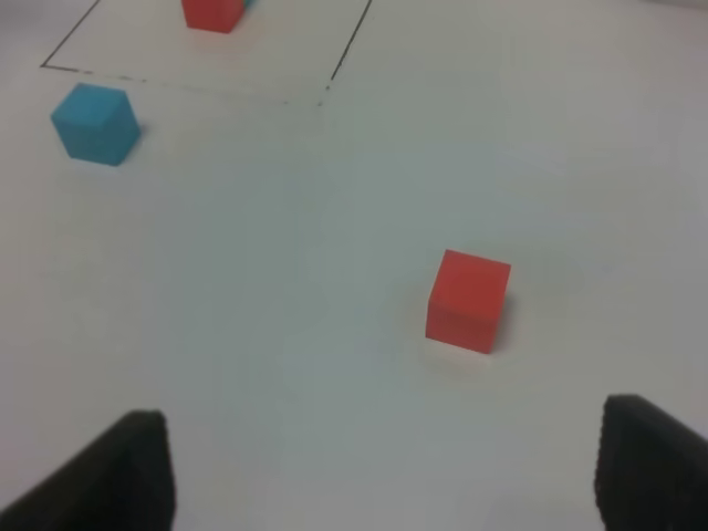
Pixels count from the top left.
How far laterally do the gripper fingers have to travel to be aligned with the red cube at (469,300)? Report lengths in millimeters.
right: 67 millimetres

What is the lateral distance, with direction, from the gripper tips to the cyan cube at (97,123)? Report lengths in millimeters.
left: 168 millimetres

tcp to the cyan cube at (97,123) along the approach axis, how far
Report lengths in millimeters.
approx. 373 millimetres

